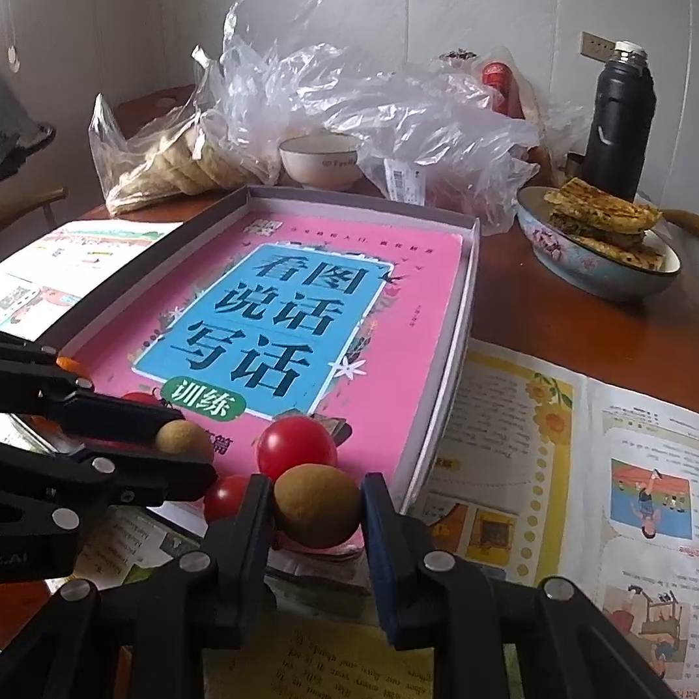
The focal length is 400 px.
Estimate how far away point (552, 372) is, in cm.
22.5
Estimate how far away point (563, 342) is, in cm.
24.6
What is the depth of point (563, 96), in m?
0.694
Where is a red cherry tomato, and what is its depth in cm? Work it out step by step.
Position in the image: (296, 440)
Edge pixels: (256, 454), (331, 435)
Size in pixels = sqrt((331 - 256)^2 + (454 - 435)^2) = 77 px
Physical size: about 3.0 cm
Distance from the camera = focal length * physical size / size in pixels = 400 * 3.0 / 77 = 15.6 cm
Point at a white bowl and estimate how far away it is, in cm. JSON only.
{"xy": [321, 160], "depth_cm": 39.7}
